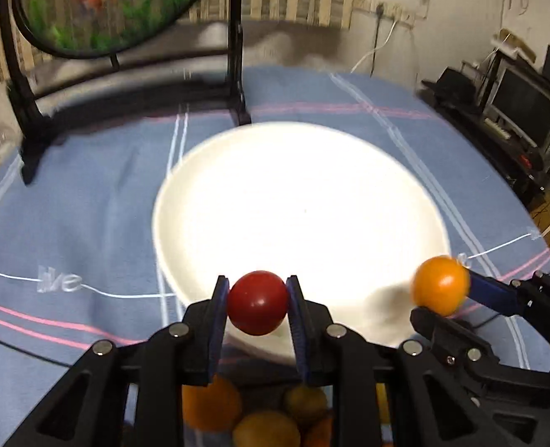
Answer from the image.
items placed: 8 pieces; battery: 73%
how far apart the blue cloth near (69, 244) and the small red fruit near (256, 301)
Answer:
About 19.7 centimeters apart.
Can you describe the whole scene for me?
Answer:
A table covered with a blue striped cloth has a large white plate in the middle and a black stand behind it. A black gripper holds a round red item near the front of the plate, with several round orange and yellowish items close to the camera. Another black mechanical part is at the right, next to an orange item.
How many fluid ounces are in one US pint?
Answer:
One US pint is 16 US fluid ounces.
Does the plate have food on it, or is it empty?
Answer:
It looks empty.
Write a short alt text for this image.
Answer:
A black gripper holds a small, round red item in front of a white plate on a blue cloth.
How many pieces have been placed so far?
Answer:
8 pieces have been placed so far.
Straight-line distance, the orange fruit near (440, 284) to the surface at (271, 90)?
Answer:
39.6 centimeters or so.
